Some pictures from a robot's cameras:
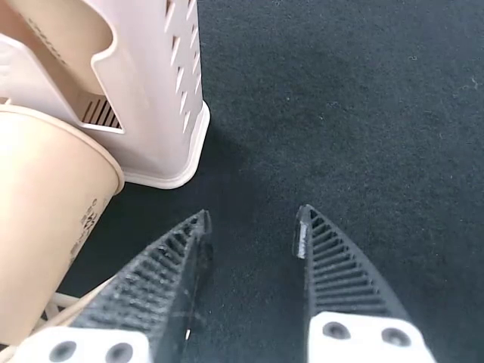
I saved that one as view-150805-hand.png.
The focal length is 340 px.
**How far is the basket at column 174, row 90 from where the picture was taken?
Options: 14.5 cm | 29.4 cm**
14.5 cm

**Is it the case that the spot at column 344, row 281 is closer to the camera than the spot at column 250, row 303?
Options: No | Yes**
Yes

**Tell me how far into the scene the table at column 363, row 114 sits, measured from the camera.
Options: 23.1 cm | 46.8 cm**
23.1 cm

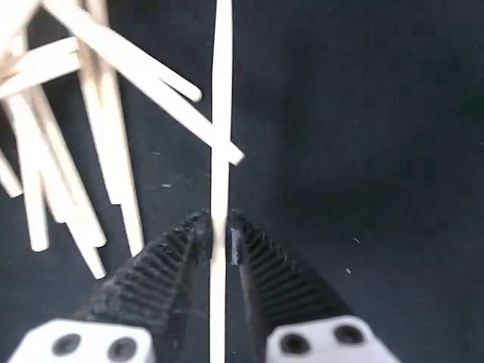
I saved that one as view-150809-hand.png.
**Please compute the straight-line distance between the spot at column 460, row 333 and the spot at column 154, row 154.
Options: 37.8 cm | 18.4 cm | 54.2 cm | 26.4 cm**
18.4 cm

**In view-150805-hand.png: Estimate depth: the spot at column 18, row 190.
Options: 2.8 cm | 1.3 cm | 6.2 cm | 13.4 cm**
13.4 cm

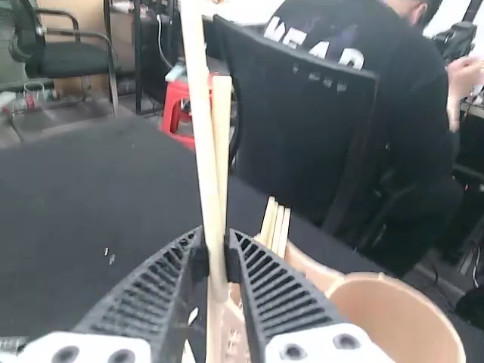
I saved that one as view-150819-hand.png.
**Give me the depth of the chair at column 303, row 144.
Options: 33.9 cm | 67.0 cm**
67.0 cm

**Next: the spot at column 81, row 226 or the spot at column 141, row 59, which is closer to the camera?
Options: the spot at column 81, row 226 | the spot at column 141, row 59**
the spot at column 81, row 226

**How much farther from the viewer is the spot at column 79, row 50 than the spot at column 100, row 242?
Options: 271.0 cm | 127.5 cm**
127.5 cm

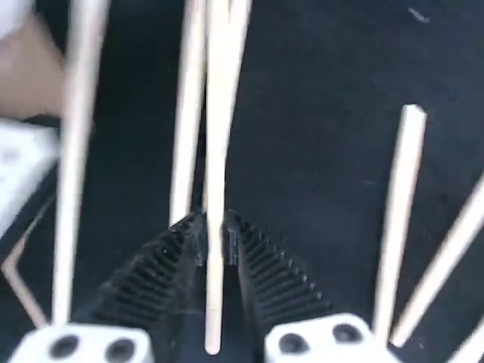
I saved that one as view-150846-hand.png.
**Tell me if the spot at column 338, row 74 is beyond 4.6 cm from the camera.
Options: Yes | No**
Yes

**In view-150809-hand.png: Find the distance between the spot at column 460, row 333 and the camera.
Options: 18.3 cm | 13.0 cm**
18.3 cm

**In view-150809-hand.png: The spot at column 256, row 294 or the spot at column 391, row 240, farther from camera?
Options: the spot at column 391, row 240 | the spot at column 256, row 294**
the spot at column 391, row 240

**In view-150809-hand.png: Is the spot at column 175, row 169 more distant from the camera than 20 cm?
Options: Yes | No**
No

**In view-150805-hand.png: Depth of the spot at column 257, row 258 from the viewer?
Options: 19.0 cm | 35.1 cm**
19.0 cm

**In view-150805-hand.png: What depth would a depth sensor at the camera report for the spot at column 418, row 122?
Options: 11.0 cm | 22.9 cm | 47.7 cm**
22.9 cm

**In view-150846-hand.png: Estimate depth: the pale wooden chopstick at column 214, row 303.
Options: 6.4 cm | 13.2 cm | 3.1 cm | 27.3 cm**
13.2 cm

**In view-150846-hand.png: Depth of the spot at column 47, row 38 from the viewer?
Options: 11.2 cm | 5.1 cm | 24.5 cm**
11.2 cm

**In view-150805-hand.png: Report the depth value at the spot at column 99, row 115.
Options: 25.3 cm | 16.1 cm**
16.1 cm

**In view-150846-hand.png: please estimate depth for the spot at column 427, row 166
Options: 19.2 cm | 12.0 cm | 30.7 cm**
12.0 cm

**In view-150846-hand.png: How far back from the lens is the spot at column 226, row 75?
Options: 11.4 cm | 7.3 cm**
11.4 cm

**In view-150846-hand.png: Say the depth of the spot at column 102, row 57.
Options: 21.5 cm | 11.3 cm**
11.3 cm

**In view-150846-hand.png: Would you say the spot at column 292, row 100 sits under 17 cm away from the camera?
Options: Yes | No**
Yes

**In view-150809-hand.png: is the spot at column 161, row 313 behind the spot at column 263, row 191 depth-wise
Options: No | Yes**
No

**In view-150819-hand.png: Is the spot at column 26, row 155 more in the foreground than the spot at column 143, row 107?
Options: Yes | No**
Yes

